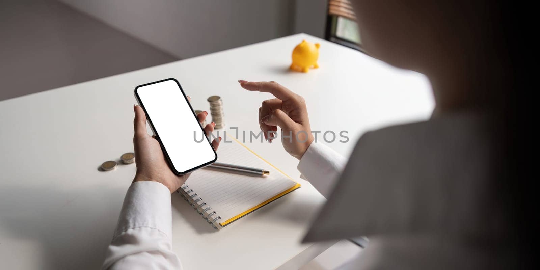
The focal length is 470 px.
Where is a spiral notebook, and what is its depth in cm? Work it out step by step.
Location: (234, 186)
Edge pixels: (185, 198), (286, 174)
Size in the image = √((286 − 185)² + (198 − 174)²) = 104 px
Physical size ≈ 15.6 cm
Distance = focal length × physical size / size in the image = 470 × 15.6 / 104 = 70.5 cm
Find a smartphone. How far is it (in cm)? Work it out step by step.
Location: (175, 126)
Edge pixels: (150, 82), (198, 168)
Size in the image = √((198 − 150)² + (168 − 82)²) = 98 px
Physical size ≈ 15.5 cm
Distance = focal length × physical size / size in the image = 470 × 15.5 / 98 = 74.3 cm
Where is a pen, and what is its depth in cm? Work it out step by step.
Location: (239, 168)
Edge pixels: (208, 165), (269, 172)
Size in the image = √((269 − 208)² + (172 − 165)²) = 61 px
Physical size ≈ 9.7 cm
Distance = focal length × physical size / size in the image = 470 × 9.7 / 61 = 74.7 cm
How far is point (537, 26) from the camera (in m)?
0.336
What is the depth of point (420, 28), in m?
0.366
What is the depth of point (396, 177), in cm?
38.3
